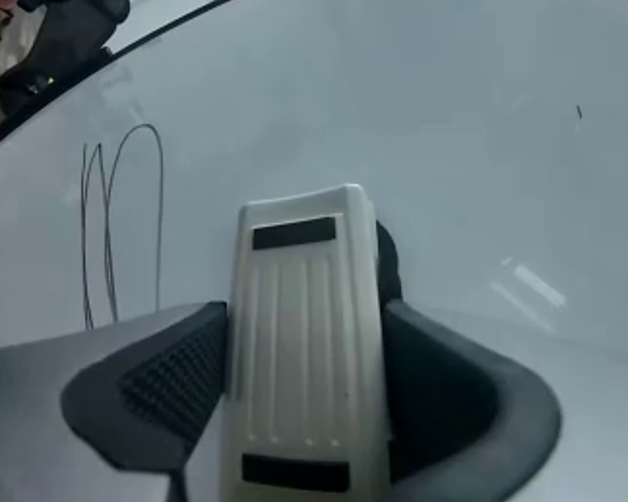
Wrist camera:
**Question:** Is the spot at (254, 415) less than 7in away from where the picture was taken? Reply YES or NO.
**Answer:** YES

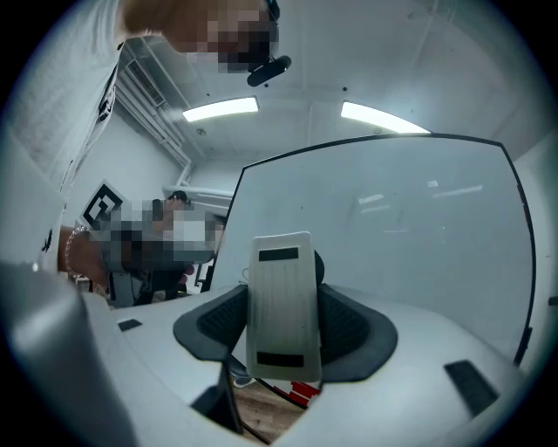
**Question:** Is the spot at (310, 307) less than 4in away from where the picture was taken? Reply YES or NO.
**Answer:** YES

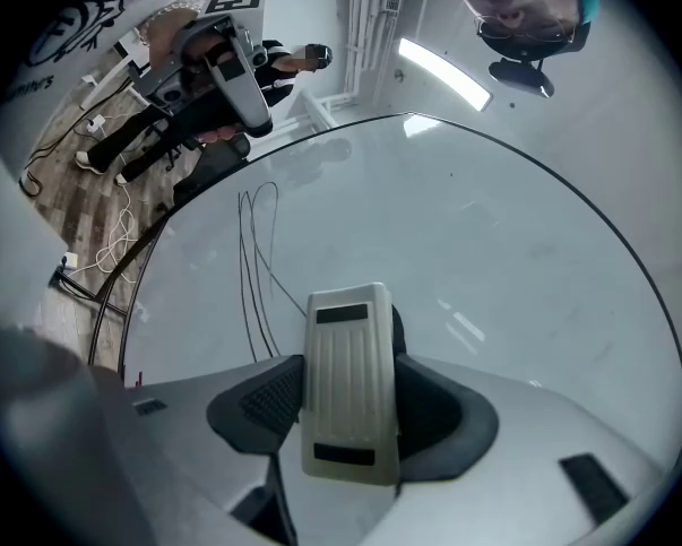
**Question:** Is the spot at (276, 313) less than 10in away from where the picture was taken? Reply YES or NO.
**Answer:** YES

